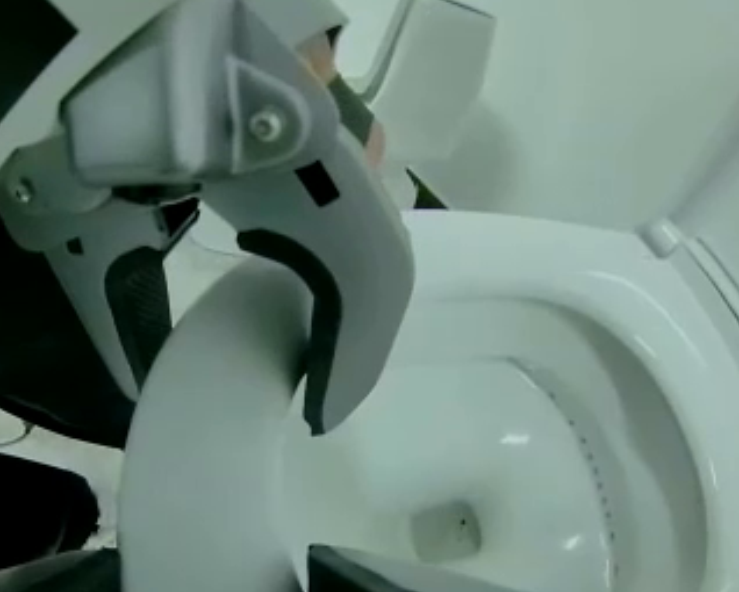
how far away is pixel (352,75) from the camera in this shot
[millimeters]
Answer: Somewhere near 651 mm.
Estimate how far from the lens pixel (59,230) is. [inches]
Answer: That's 3.2 in.
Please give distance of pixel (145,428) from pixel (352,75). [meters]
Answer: Close to 0.724 m.
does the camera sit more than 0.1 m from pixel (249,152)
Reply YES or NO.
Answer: NO
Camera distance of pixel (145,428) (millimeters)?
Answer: 84 mm from the camera.
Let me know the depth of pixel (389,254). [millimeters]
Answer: It's 99 mm away.
